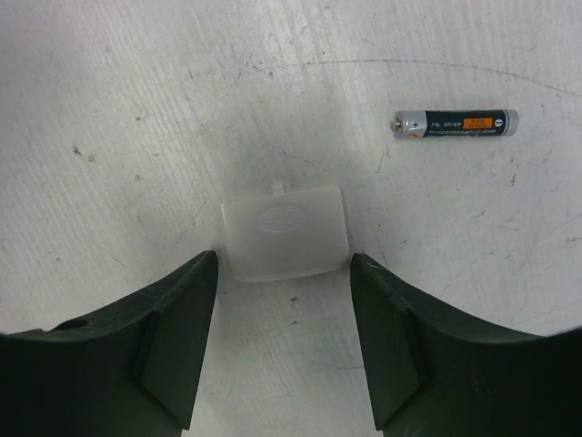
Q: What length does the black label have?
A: 0.028 meters.
